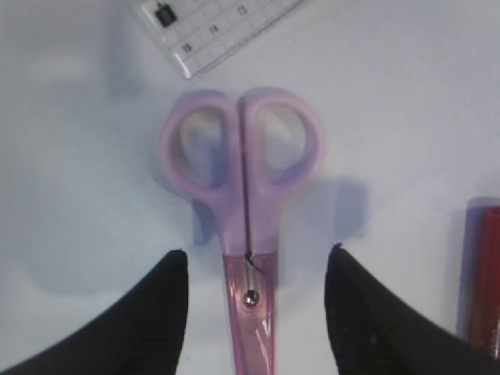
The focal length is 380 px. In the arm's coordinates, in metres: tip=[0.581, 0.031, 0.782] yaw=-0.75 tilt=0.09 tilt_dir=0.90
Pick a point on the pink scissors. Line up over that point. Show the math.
Pink scissors: pixel (243, 180)
Going straight down, the gripper lands at: (257, 256)
Gap right in the image ≈ -0.005 m
Gap up in the image ≈ 0.026 m
Image right, in the arm's axes = (cos(yaw), sin(yaw)) = (cos(-0.75), sin(-0.75)) = (0.732, -0.682)
Image up, in the arm's axes = (-sin(yaw), cos(yaw)) = (0.682, 0.732)
Move = gap right × image right + gap up × image up = -0.005 × (0.732, -0.682) + 0.026 × (0.682, 0.732) = (0.014, 0.022) m
Target = tip + move = (0.581, 0.031) + (0.014, 0.022) = (0.595, 0.053) m
Distance to move = √(0.014² + 0.022²) = 0.026 m
Already lined up (within 0.02 m)? 0.026 ≥ 0.02, so no
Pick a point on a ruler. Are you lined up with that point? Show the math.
Ruler: pixel (215, 26)
Going straight down, the gripper lands at: (257, 256)
Gap right in the image ≈ -0.014 m
Gap up in the image ≈ 0.074 m
Image right, in the arm's axes = (cos(yaw), sin(yaw)) = (cos(-0.75), sin(-0.75)) = (0.732, -0.682)
Image up, in the arm's axes = (-sin(yaw), cos(yaw)) = (0.682, 0.732)
Move = gap right × image right + gap up × image up = -0.014 × (0.732, -0.682) + 0.074 × (0.682, 0.732) = (0.040, 0.064) m
Target = tip + move = (0.581, 0.031) + (0.040, 0.064) = (0.621, 0.095) m
Distance to move = √(0.040² + 0.064²) = 0.075 m
Lined up (within 0.02 m)? 0.075 ≥ 0.02, so no
